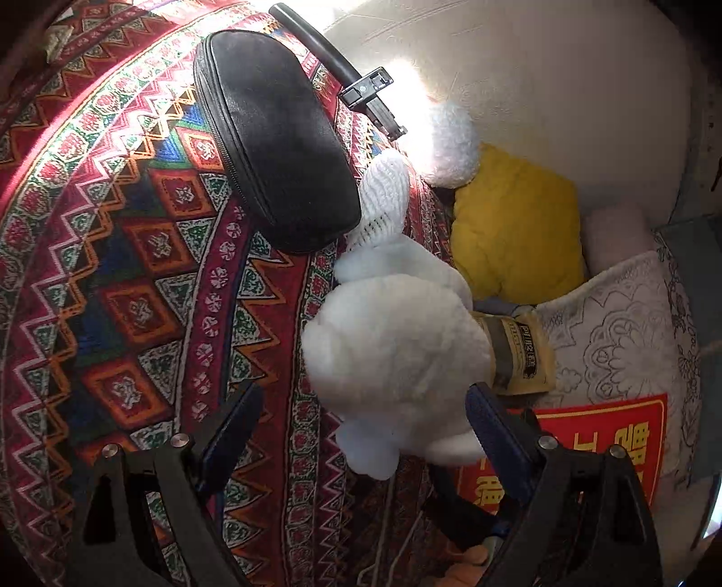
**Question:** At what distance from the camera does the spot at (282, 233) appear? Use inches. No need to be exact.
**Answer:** ~7 in.

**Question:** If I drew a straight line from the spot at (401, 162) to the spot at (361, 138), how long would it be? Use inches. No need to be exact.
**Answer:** ~4 in.

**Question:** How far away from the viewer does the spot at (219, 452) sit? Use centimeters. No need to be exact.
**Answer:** ~7 cm.

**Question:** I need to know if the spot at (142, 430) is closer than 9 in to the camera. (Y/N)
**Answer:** Y.

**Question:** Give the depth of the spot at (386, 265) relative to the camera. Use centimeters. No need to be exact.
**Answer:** ~21 cm.

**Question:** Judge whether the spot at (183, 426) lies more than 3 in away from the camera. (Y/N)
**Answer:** Y.

